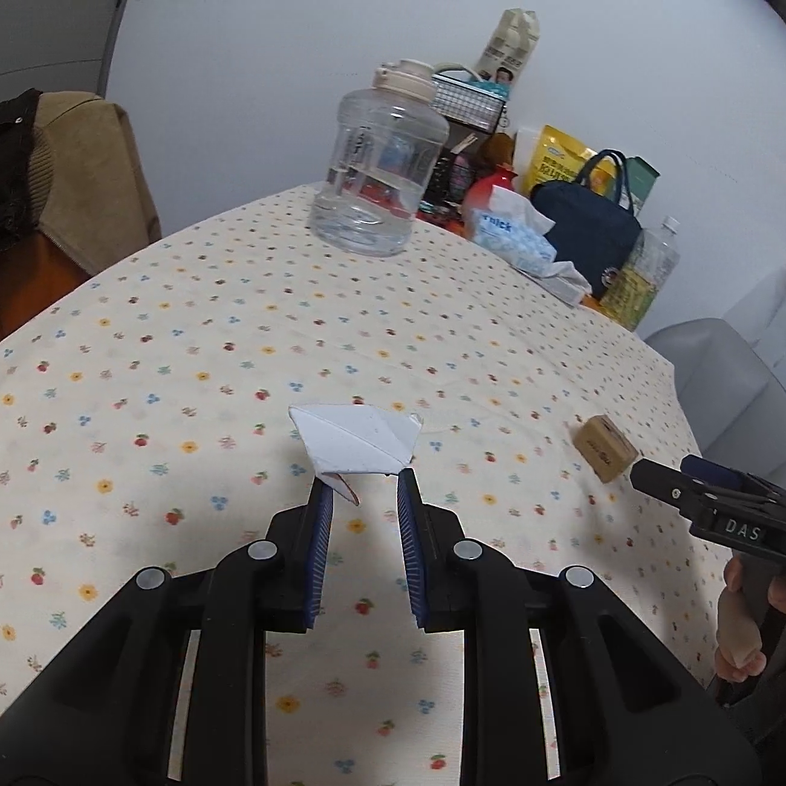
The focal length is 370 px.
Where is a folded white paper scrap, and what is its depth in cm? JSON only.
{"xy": [355, 448], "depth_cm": 12.3}
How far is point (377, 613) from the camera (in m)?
0.135
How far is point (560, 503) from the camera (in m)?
0.206
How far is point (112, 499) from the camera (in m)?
0.133
